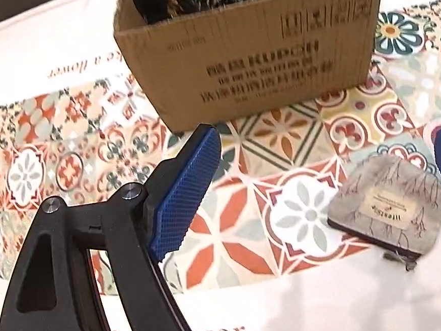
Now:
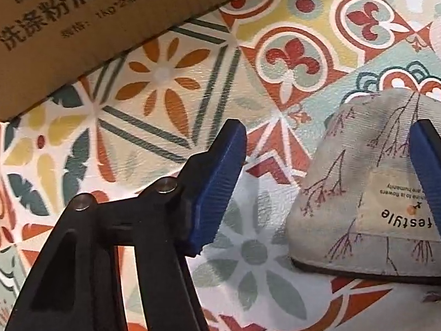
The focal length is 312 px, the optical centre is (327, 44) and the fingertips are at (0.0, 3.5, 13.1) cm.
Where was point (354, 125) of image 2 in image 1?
[368, 165]
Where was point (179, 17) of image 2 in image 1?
[293, 100]
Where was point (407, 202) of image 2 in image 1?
[384, 205]
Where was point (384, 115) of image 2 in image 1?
[382, 164]
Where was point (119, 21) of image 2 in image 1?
[265, 99]
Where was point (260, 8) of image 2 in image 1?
[336, 103]
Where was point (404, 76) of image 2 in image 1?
[402, 149]
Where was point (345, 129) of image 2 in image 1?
[363, 167]
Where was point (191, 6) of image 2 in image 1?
[301, 96]
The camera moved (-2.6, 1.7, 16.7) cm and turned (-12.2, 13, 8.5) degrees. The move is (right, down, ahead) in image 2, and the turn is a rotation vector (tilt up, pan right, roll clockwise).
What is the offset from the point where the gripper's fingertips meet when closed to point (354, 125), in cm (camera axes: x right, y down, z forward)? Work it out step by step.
Same point in image 1: (368, 165)
Lens distortion: too large to triangulate
Depth ≈ 11.9 cm
Right of the camera = (x - centre x) × depth / focal length = (354 - 327) × 11.9 / 312 = 1.0 cm
Down from the camera = (y - centre y) × depth / focal length = (125 - 44) × 11.9 / 312 = 3.1 cm
From the fingertips = (right, down, depth) - fingertips = (1.0, 3.1, 11.9) - (0.0, 3.5, 13.1) = (1.0, -0.4, -1.2) cm
Between the fingers? yes
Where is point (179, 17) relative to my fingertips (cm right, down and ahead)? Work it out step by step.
Same point in image 1: (293, 100)
Lens distortion: too large to triangulate
Depth ≈ 15.8 cm
Right of the camera ≈ -8.1 cm
Down from the camera ≈ -1.5 cm
From the fingertips = (right, down, depth) - fingertips = (-8.1, -1.5, 15.8) - (0.0, 3.5, 13.1) = (-8.1, -5.0, 2.7) cm
Between the fingers? no
